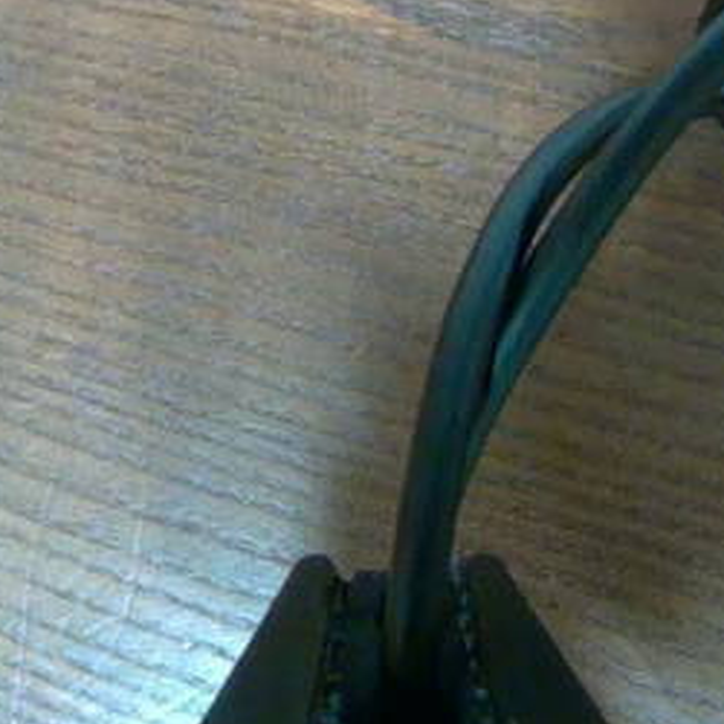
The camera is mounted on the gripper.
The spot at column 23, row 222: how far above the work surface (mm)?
Its height is 0 mm.
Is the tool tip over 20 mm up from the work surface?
Yes
